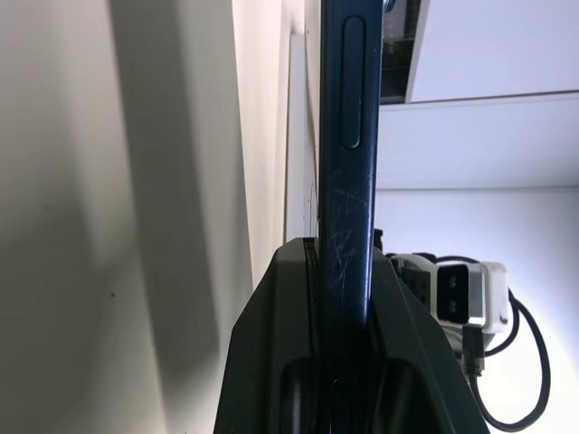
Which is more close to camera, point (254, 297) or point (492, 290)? point (254, 297)
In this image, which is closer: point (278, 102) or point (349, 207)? point (349, 207)
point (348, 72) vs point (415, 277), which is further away point (415, 277)
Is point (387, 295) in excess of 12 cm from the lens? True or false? False
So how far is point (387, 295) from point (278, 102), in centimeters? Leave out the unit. 22.2
